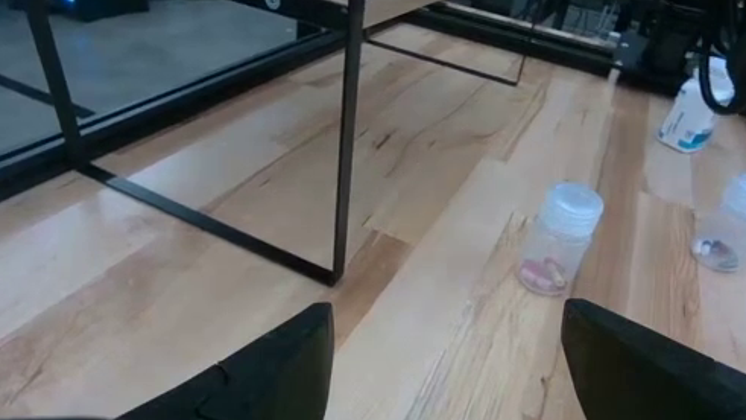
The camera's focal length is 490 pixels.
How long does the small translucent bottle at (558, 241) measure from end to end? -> 0.067 m
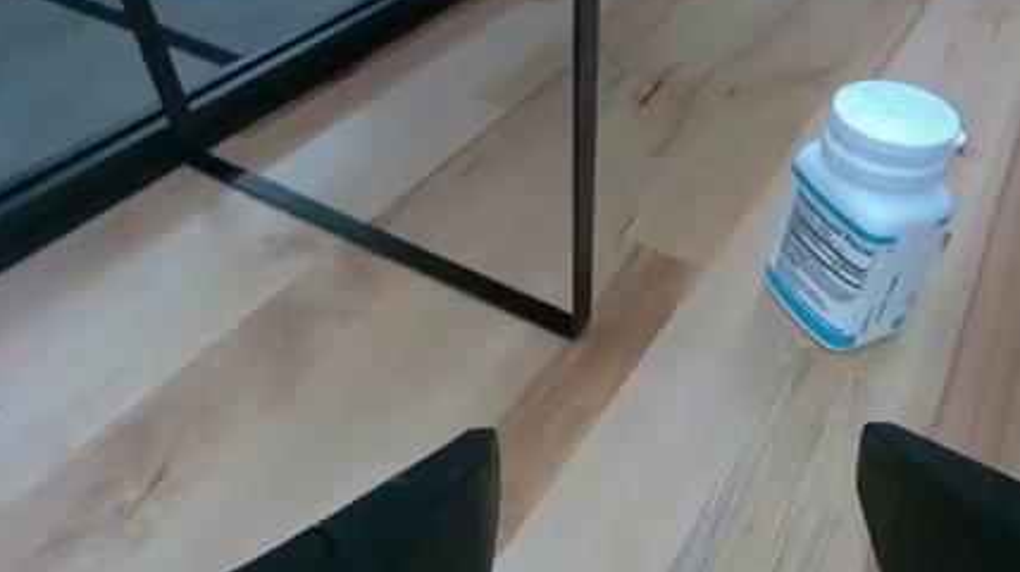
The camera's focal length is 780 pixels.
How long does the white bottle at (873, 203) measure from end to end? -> 0.092 m
